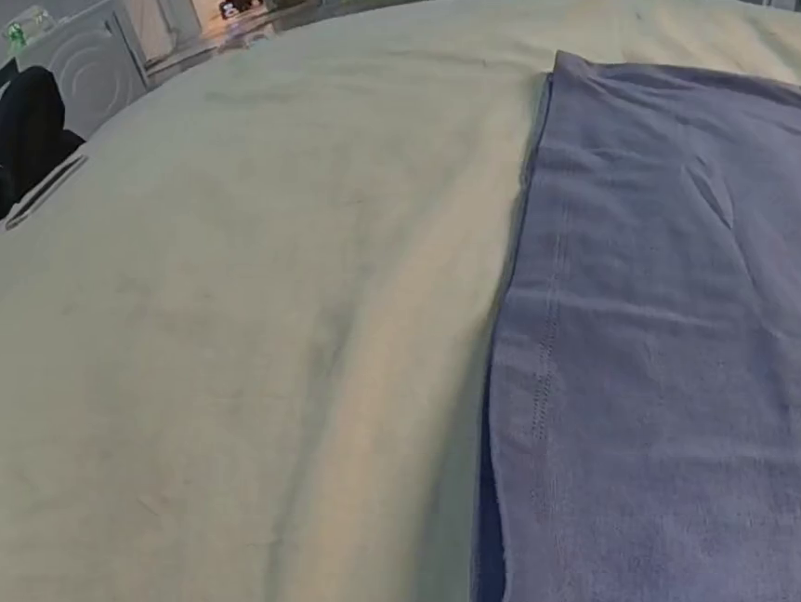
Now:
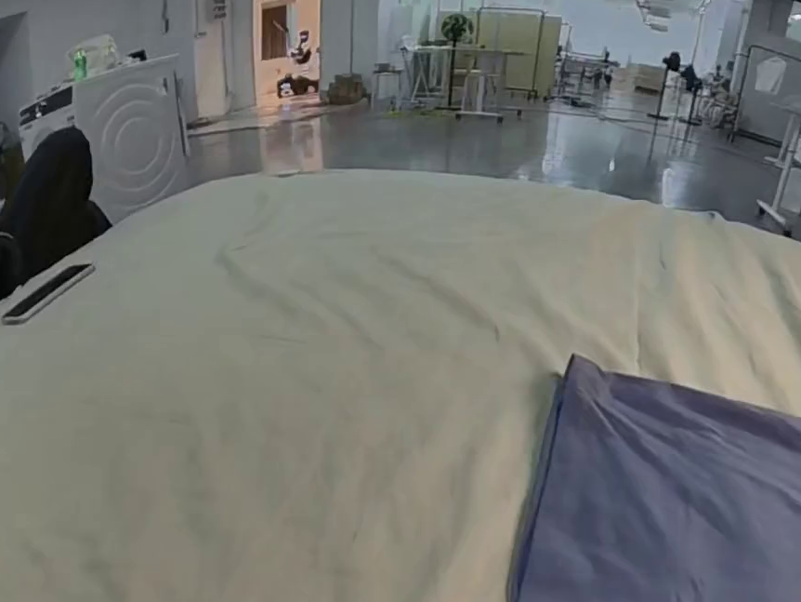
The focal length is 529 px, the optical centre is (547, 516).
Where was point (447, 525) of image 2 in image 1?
[457, 155]
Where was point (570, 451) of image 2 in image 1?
[567, 107]
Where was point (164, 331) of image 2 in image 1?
[167, 150]
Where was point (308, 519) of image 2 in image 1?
[325, 183]
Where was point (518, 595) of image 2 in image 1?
[531, 178]
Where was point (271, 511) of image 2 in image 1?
[289, 190]
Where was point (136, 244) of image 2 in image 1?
[122, 127]
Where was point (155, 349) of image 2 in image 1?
[162, 160]
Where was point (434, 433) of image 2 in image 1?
[436, 116]
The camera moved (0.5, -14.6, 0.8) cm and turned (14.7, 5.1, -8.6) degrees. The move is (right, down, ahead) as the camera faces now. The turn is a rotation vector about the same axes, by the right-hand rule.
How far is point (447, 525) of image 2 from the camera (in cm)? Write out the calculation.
In image 1: (457, 155)
Lens distortion: too large to triangulate
Depth by eye ≈ 28.5 cm
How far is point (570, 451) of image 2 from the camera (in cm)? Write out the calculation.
In image 1: (567, 107)
Lens distortion: too large to triangulate
Depth by eye ≈ 33.3 cm
